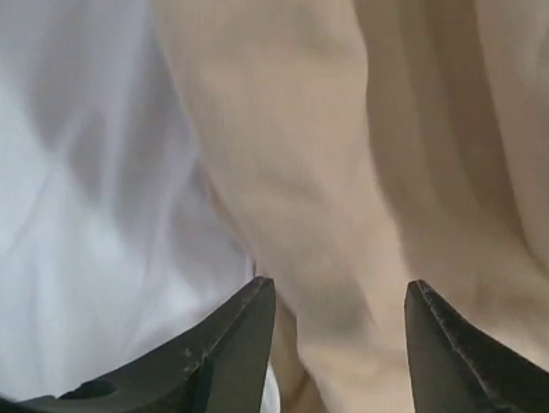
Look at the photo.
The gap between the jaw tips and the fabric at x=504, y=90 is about 71 millimeters.
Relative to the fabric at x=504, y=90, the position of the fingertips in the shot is lower.
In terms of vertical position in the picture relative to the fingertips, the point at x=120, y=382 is further down.
